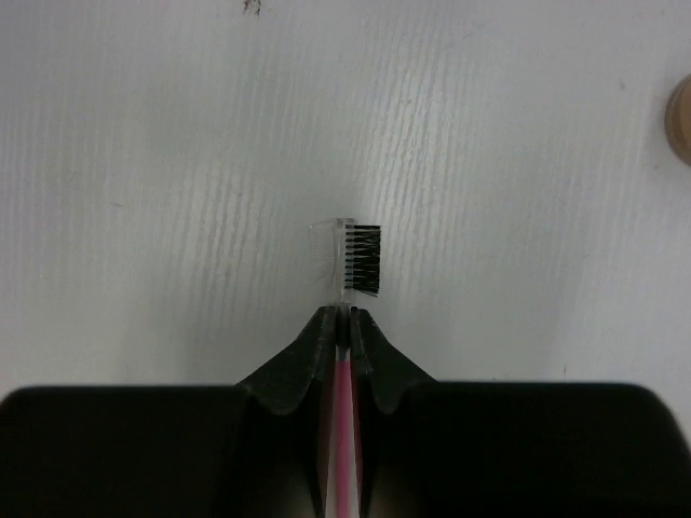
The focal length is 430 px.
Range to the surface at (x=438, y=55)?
14.1 centimetres.
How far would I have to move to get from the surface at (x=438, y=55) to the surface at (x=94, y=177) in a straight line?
12.3 centimetres.
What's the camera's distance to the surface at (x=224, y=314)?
14.8 centimetres.
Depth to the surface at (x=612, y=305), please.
14.9 centimetres.
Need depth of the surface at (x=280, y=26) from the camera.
14.0 centimetres.
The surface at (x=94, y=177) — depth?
14.3 centimetres.
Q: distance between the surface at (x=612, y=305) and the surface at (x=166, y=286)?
15.7 centimetres.
